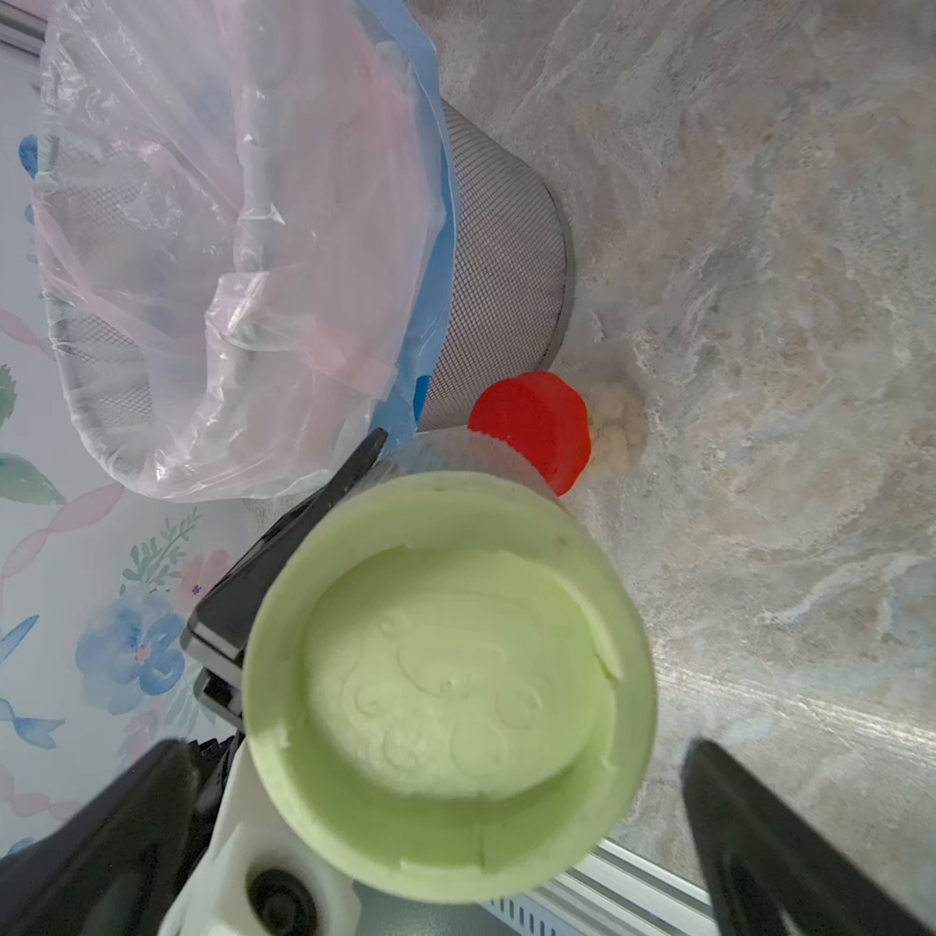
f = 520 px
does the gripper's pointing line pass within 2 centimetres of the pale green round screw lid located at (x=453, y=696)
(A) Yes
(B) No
(A) Yes
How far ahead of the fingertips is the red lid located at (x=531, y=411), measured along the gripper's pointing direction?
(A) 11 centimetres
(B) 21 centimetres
(B) 21 centimetres
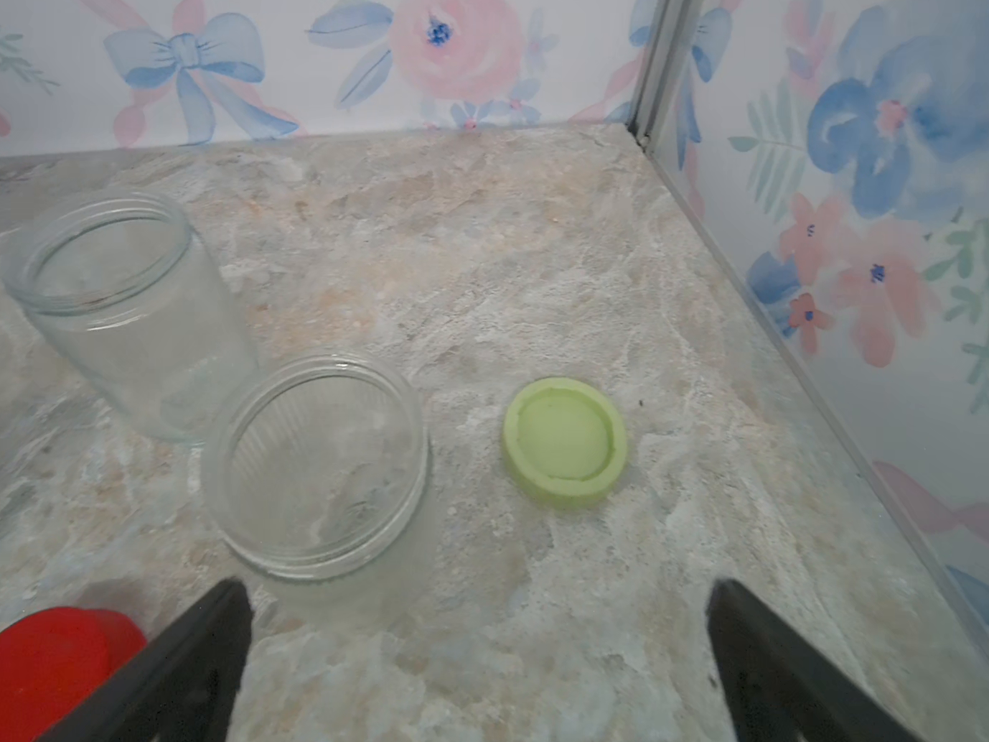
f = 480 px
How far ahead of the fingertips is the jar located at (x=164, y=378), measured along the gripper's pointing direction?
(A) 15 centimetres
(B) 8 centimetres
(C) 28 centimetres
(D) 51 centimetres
(A) 15 centimetres
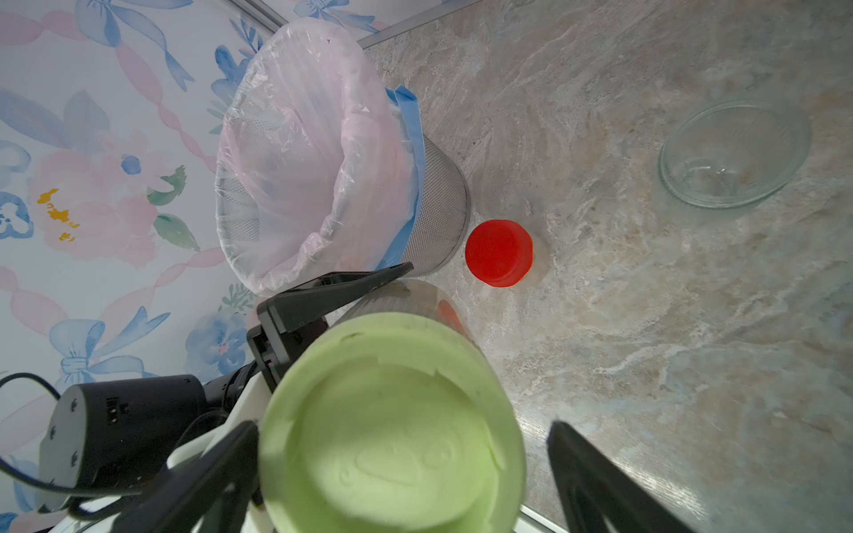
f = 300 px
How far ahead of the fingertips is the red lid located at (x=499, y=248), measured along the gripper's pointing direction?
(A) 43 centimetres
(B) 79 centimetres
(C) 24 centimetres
(C) 24 centimetres
